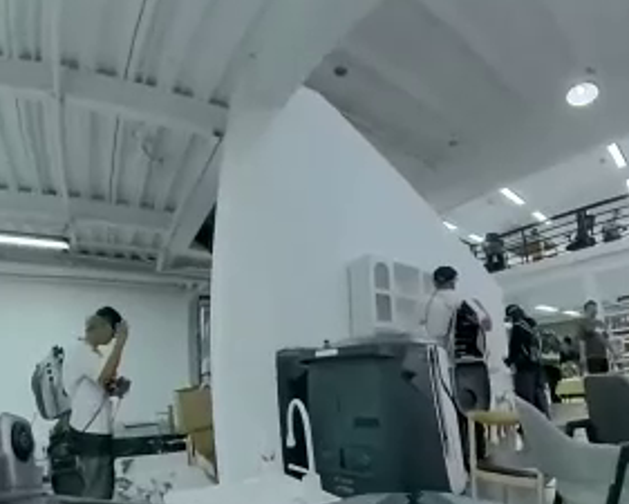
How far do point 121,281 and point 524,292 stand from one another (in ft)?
22.36

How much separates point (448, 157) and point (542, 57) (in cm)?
321.1

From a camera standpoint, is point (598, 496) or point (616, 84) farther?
point (616, 84)

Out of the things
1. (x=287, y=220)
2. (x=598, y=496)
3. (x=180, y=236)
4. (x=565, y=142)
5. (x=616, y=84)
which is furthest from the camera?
(x=565, y=142)

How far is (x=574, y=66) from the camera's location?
14.414 feet

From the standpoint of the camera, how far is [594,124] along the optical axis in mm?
4768

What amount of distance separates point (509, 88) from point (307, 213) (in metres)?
4.91

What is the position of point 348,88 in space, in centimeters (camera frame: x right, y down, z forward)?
(48.6, -290.9, 602.5)

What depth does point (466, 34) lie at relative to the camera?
4727 millimetres

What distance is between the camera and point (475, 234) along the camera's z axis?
26.457 feet

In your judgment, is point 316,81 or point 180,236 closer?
point 180,236

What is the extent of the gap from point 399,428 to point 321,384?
16.84 inches

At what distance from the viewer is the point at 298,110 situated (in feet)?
11.28

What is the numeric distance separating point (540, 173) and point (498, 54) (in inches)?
109.51

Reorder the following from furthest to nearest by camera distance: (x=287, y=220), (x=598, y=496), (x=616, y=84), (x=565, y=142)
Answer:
1. (x=565, y=142)
2. (x=616, y=84)
3. (x=287, y=220)
4. (x=598, y=496)

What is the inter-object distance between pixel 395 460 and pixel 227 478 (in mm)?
760

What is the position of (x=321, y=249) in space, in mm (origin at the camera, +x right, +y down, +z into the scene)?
(55, -21, 2962)

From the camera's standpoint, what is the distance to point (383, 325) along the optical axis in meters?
2.80

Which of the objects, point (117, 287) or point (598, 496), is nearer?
point (598, 496)

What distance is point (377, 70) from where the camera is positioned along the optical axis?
18.513ft

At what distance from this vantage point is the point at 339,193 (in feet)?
11.04

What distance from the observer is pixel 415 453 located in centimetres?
117.5

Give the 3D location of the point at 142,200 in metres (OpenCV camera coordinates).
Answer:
(-1.734, -0.551, 3.508)
